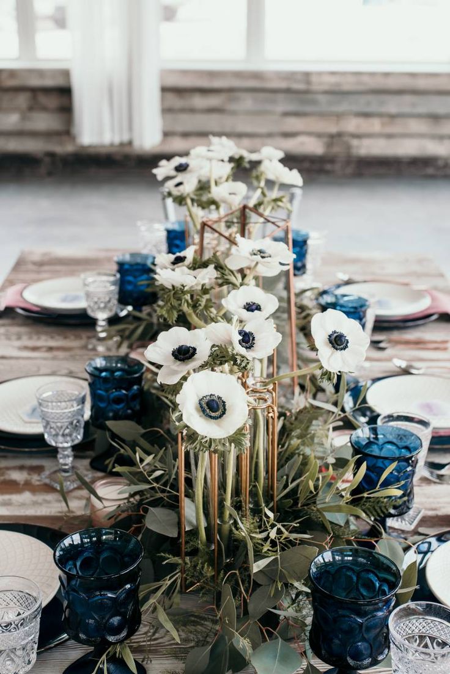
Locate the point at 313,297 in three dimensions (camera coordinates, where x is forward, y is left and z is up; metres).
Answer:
(1.84, -0.20, 0.09)

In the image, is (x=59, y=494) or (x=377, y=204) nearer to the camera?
(x=59, y=494)

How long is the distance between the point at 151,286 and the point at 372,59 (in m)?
4.84

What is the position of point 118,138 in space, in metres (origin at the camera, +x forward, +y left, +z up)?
(5.70, 0.74, 1.38)

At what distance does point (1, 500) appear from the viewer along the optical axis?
1.11m

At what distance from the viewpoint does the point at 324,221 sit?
4965mm

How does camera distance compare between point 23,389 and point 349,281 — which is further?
point 349,281

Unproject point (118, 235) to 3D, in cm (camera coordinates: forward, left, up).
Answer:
(465, 60, 58)

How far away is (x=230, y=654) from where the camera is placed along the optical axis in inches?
29.1

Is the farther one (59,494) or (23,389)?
(23,389)

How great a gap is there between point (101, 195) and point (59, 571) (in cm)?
485

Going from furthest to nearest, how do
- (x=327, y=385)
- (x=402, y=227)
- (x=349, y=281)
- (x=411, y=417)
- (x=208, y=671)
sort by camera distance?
(x=402, y=227), (x=349, y=281), (x=327, y=385), (x=411, y=417), (x=208, y=671)

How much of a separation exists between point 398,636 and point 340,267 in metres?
1.63

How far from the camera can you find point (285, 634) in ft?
2.50

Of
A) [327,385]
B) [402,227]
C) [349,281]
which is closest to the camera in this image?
[327,385]

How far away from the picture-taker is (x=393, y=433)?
1.02 meters

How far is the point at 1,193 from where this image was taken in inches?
221

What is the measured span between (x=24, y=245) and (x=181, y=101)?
73.8 inches

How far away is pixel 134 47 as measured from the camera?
548cm

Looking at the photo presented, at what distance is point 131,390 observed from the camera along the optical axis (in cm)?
122

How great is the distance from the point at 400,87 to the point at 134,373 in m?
5.07

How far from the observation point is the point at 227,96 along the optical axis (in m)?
5.76

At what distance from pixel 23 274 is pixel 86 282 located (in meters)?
0.54
